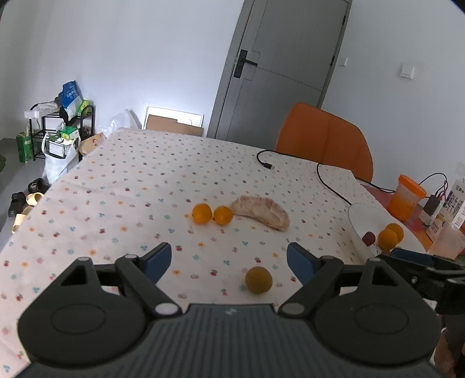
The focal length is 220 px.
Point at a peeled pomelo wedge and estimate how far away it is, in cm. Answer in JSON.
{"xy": [263, 212], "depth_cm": 30.6}
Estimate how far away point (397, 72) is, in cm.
85.0
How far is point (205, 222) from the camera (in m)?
0.264
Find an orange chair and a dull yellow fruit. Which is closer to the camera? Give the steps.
Orange chair: at (325, 139), depth ≈ 81.4 cm
Dull yellow fruit: at (258, 279), depth ≈ 19.6 cm
Depths: 19.6 < 81.4
Closer: dull yellow fruit
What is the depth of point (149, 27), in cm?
119.9
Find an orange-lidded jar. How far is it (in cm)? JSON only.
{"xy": [407, 198], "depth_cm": 45.1}
